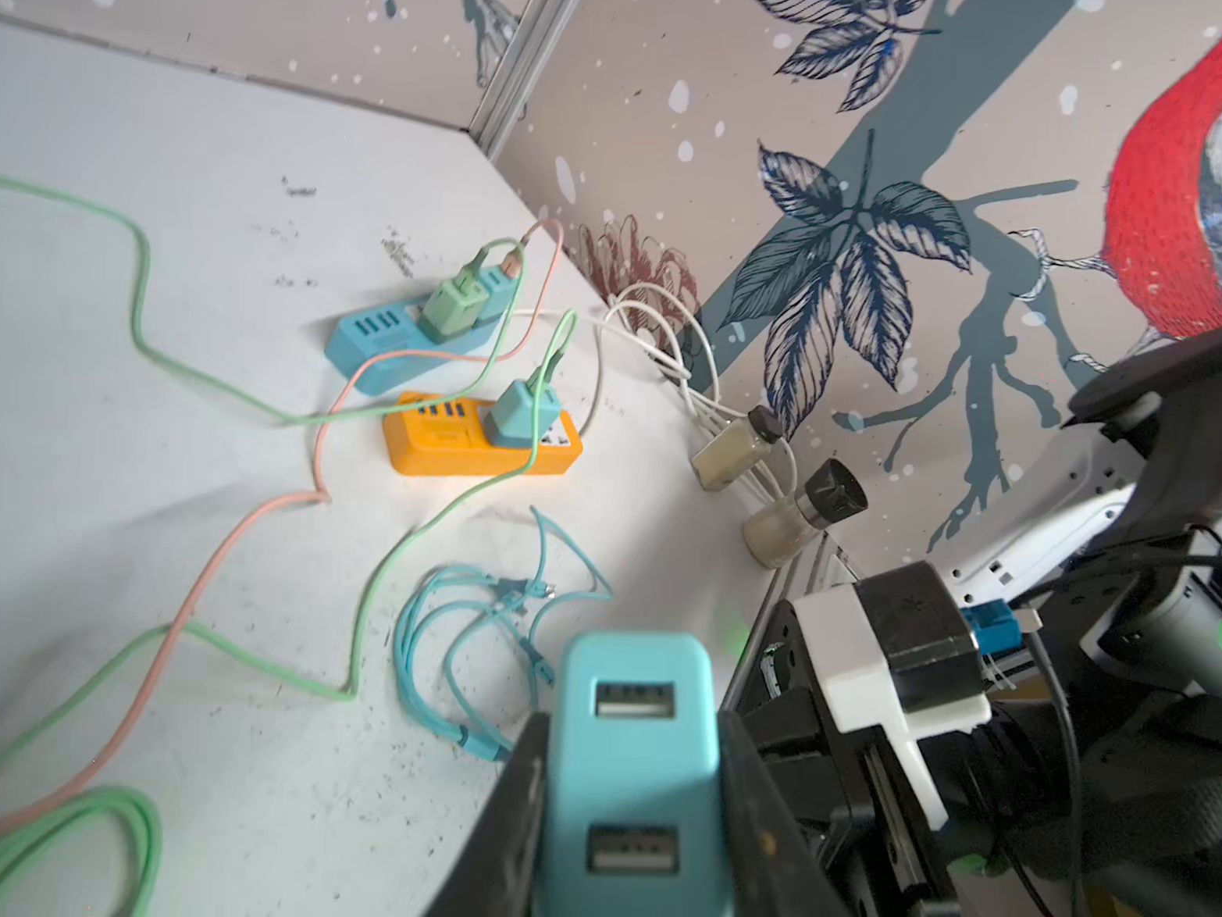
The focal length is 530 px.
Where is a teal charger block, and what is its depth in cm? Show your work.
Pixel: (634, 821)
Endpoints: (548, 774), (720, 774)
Apparent size = 720 - 548 = 172 px
Actual size ~ 2.5 cm
Distance = focal length * actual size / apparent size = 530 * 2.5 / 172 = 7.7 cm
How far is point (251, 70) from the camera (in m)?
0.553
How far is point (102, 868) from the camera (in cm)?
19.4
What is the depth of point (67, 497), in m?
0.249
